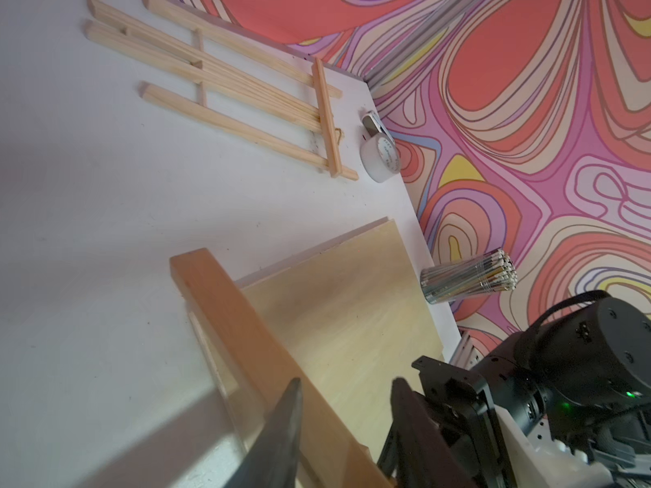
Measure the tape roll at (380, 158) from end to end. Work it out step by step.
Physical span ≈ 9.1 cm
Edge pixels: (370, 138), (390, 176)
Span in the image = √((390 − 370)² + (176 − 138)²) = 43 px
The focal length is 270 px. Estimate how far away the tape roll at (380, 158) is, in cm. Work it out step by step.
Depth = focal length × physical span ÷ span in the image = 270 × 9.1 ÷ 43 = 57.1 cm
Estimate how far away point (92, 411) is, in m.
0.216
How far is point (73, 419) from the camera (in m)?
0.208
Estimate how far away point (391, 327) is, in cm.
51.7
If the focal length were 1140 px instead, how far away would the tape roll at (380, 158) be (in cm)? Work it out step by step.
Depth = focal length × physical span ÷ span in the image = 1140 × 9.1 ÷ 43 = 241.3 cm
